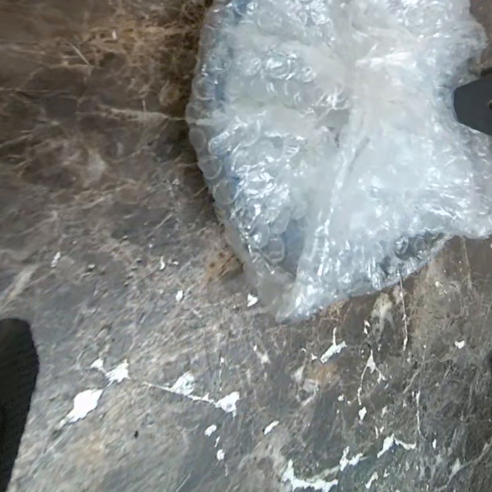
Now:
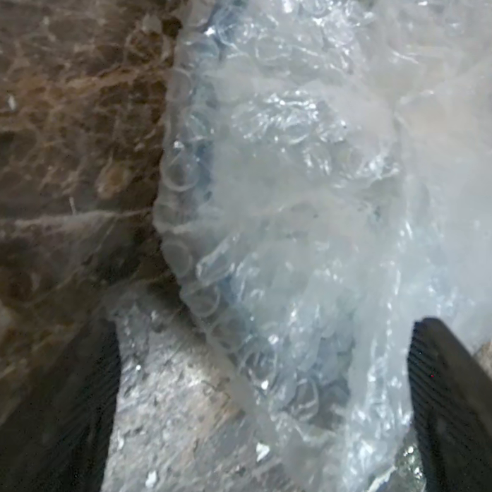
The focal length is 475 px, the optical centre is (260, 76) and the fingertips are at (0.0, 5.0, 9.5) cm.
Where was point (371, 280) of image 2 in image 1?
[323, 176]
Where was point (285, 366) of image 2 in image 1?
[262, 223]
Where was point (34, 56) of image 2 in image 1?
[128, 8]
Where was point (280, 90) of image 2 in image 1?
[270, 44]
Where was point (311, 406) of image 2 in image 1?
[278, 254]
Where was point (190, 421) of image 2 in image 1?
[205, 263]
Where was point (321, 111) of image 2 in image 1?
[296, 60]
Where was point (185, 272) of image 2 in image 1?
[201, 148]
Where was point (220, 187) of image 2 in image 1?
[227, 102]
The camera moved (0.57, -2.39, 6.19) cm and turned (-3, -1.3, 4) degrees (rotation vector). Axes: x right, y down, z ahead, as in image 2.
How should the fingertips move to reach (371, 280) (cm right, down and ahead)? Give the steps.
Match in image 1: (323, 176)
Lens distortion: small
Corrected for the turn = (323, 176) rotated by (3, 1.3, -4) degrees = (339, 146)
Shift in y = 146 - 280 = -134 px
Pixels from centre = 146 - 76 = 70 px
Depth = (focal length * move down - pixels from centre * move ahead) / shift = (475 * (-2.39) - 70 * 6.19) / (-134) = (-1135.25 - 433.3) / (-134) = -1568.55 / (-134) = 11.7 cm
Right of the camera ≈ 2.7 cm
Down from the camera ≈ 4.7 cm
From the fingertips = (right, down, depth) - fingertips = (2.7, 4.7, 11.7) - (0.0, 5.0, 9.5) = (2.7, -0.3, 2.2) cm
Would the fingertips close on that exact spot? no
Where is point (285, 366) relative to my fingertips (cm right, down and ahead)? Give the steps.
Match in image 1: (262, 223)
Lens distortion: small
Corrected for the turn = (262, 223) rotated by (3, 1.3, -4) degrees = (282, 195)
Shift in y = 195 - 366 = -171 px
Pixels from centre = 195 - 76 = 119 px
Depth = (focal length * move down - pixels from centre * move ahead) / shift = (475 * (-2.39) - 119 * 6.19) / (-171) = (-1135.25 - 736.61) / (-171) = -1871.86 / (-171) = 10.9 cm
Right of the camera ≈ 0.6 cm
Down from the camera ≈ 6.2 cm
From the fingertips = (right, down, depth) - fingertips = (0.6, 6.2, 10.9) - (0.0, 5.0, 9.5) = (0.6, 1.2, 1.4) cm
Would the fingertips close on that exact spot? maybe
